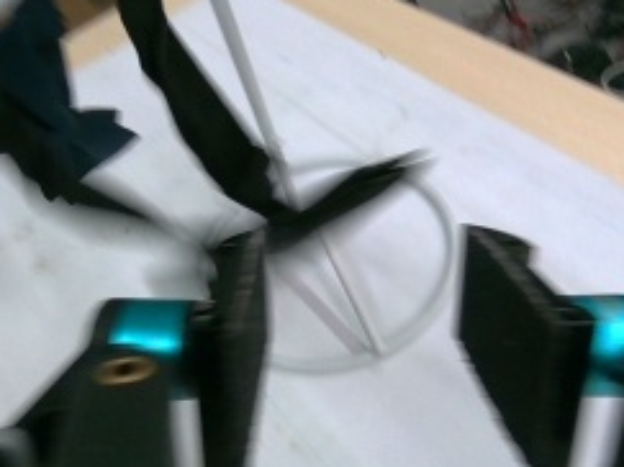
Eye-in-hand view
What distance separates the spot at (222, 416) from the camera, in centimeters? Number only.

7.8

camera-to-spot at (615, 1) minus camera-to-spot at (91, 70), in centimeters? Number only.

87.5

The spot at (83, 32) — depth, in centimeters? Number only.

52.6

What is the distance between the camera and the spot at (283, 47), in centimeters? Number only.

42.6

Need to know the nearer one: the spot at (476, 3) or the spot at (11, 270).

spot at (11, 270)

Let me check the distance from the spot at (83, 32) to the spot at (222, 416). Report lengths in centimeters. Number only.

53.6

